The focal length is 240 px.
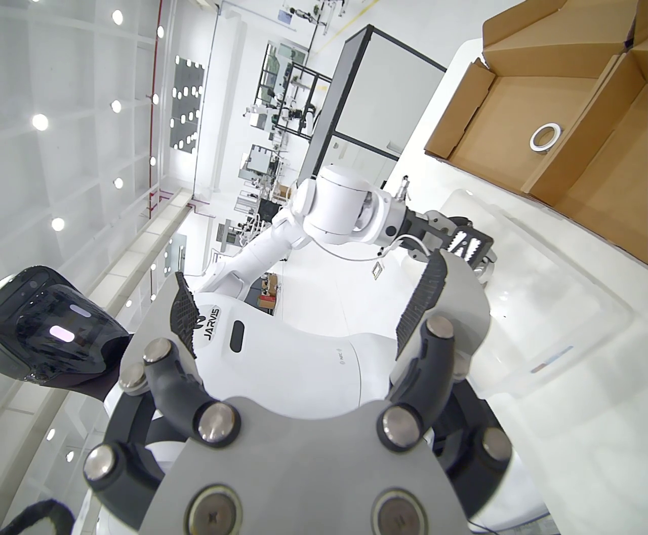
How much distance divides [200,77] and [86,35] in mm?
1943

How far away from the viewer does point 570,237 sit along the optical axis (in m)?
0.32

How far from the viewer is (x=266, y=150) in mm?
4044

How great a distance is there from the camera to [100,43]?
10.740 feet

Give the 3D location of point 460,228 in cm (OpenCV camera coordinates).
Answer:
(16.0, -3.3, 25.4)

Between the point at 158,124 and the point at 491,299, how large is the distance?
21.108 ft

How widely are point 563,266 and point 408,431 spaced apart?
44.1 centimetres

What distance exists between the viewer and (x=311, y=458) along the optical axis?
5.4cm

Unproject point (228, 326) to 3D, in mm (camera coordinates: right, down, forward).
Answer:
(-153, 123, 450)

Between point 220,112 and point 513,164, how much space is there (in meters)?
5.74

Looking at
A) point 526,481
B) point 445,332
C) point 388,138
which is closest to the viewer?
point 445,332

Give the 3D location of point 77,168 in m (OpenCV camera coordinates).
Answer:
(-3.635, -1.428, 3.640)

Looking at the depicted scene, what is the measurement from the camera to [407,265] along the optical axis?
68.3 centimetres

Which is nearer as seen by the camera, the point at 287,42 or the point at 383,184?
the point at 383,184

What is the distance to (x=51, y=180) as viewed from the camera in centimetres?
328.5

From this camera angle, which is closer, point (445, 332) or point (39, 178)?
point (445, 332)

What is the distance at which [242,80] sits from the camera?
459.4 centimetres

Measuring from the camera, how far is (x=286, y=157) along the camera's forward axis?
166.30 inches

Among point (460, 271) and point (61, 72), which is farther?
point (61, 72)

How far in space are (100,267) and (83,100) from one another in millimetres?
2896

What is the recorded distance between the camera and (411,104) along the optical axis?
0.94 metres

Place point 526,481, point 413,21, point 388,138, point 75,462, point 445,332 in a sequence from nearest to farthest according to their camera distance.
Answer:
point 445,332 < point 526,481 < point 388,138 < point 413,21 < point 75,462

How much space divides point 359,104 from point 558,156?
767mm
